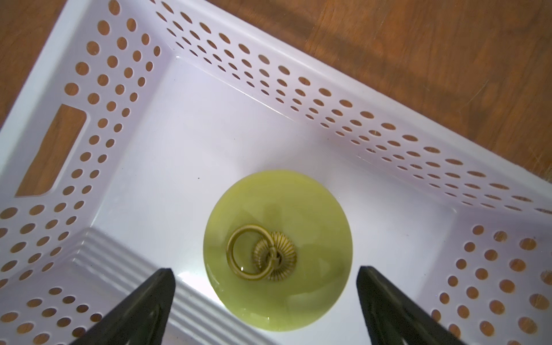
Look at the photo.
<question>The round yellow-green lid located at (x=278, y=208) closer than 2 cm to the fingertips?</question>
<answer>No.</answer>
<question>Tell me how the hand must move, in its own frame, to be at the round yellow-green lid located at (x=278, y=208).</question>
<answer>0.5 cm to the right; 2.7 cm up; 1.7 cm forward.</answer>
